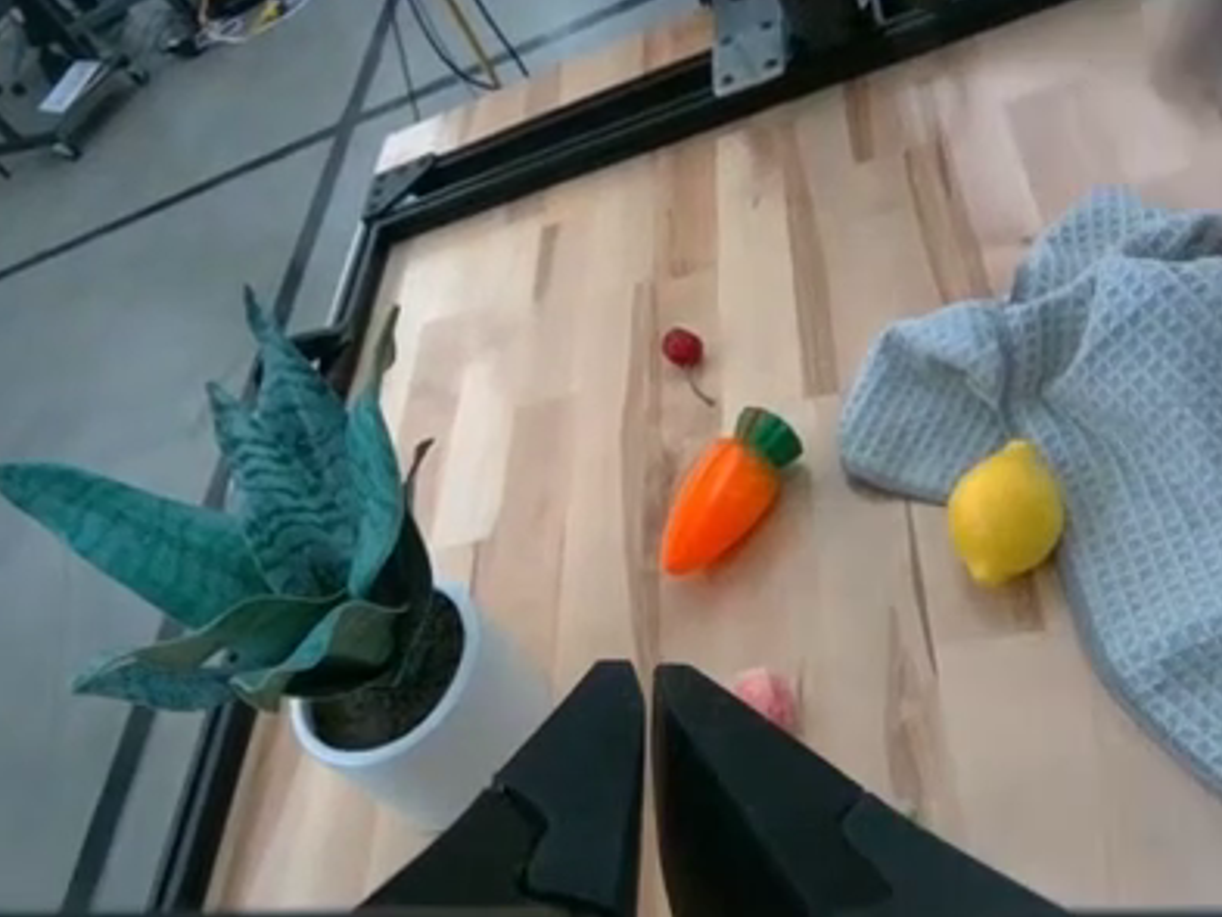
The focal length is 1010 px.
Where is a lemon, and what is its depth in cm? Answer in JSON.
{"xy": [1002, 508], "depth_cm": 40.1}
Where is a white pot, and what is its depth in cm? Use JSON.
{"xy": [424, 772], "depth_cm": 43.7}
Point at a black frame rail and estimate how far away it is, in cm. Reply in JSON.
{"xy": [663, 110], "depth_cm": 72.2}
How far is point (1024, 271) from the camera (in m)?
0.483
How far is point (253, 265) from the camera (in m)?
2.707
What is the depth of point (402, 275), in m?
0.780
